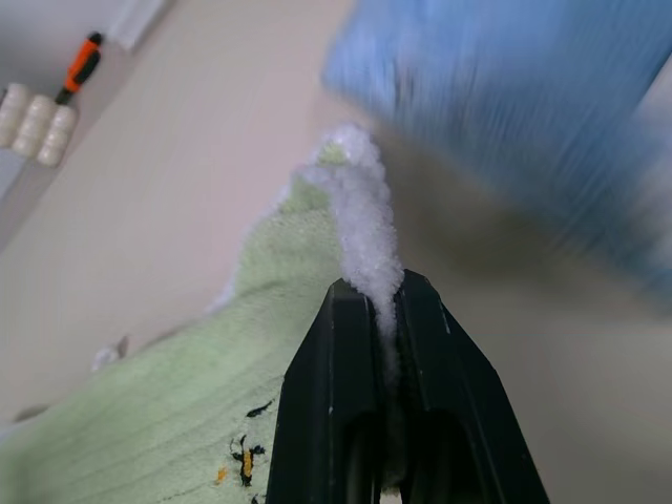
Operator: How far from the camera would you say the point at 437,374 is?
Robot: 2.5 in
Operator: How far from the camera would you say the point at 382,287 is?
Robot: 3.0 in
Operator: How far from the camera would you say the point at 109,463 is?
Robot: 7.7 in
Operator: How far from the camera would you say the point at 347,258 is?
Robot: 3.3 in
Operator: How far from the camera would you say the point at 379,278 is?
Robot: 3.1 in
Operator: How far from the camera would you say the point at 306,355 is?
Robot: 2.7 in
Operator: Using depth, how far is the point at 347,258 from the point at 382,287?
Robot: 0.4 in
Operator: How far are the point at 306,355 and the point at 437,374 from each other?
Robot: 0.8 in
